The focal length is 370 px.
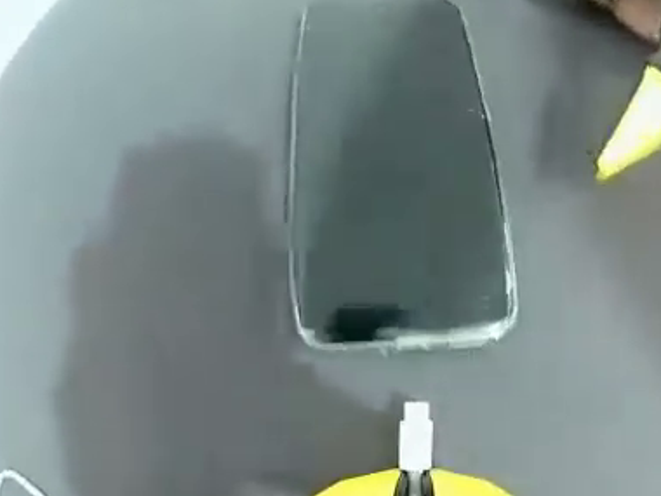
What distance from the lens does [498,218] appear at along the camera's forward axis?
12.6 cm

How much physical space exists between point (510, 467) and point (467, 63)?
0.17 metres

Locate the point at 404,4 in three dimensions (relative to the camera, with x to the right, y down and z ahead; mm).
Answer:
(30, -129, 159)

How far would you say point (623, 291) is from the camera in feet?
0.39

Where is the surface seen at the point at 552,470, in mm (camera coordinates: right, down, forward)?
(83, 84, 103)

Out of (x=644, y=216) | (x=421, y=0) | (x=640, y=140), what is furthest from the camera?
(x=421, y=0)

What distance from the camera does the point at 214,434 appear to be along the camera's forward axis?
118mm

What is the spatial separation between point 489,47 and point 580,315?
133mm

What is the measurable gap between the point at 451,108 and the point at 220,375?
13.6 centimetres

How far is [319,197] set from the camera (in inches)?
5.18

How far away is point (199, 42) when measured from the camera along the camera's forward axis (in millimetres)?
165

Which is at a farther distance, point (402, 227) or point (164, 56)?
point (164, 56)

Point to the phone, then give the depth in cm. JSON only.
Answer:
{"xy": [399, 176], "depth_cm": 13.1}

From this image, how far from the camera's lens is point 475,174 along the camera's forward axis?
0.13 m

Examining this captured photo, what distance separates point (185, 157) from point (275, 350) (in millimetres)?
89

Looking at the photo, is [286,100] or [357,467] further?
[286,100]

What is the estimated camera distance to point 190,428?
0.392 ft

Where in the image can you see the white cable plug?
(414,437)

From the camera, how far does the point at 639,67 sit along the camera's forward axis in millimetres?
147
